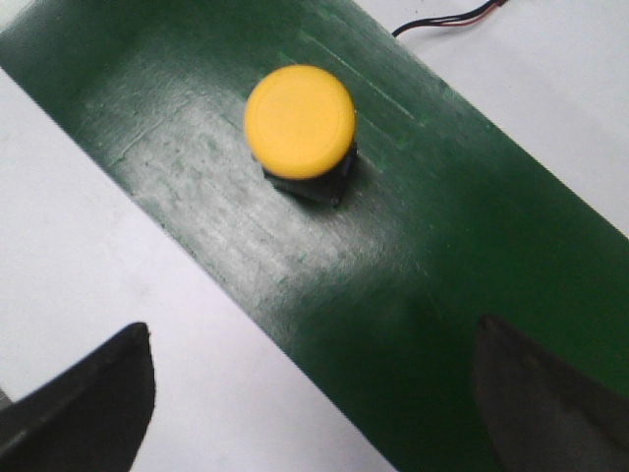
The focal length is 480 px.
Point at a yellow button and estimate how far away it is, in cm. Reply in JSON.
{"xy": [300, 117], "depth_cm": 15.9}
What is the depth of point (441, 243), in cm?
22.9
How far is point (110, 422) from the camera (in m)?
0.09
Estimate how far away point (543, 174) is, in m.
0.23
